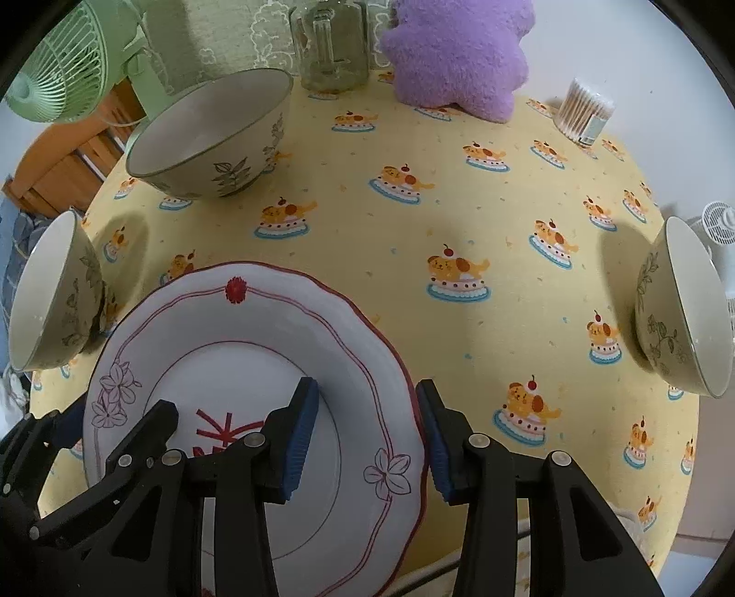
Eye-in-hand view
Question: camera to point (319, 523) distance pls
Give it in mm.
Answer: approx. 103 mm

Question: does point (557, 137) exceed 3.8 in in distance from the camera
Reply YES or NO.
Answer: YES

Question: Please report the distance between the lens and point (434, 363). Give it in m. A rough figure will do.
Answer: approx. 0.14 m

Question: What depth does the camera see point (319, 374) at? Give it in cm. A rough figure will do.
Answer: approx. 12 cm

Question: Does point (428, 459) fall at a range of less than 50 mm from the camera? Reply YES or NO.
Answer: NO

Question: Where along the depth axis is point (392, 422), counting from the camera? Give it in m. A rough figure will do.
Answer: approx. 0.10 m

